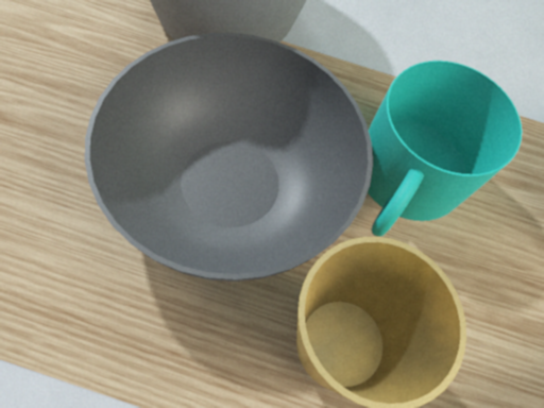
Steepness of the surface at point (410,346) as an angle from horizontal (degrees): 81
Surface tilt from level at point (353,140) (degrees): 72
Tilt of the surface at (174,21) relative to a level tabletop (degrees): 77
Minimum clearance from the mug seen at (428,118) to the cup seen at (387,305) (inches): 1
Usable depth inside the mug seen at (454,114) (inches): 3
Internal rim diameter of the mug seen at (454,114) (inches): 4
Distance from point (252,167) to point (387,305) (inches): 6
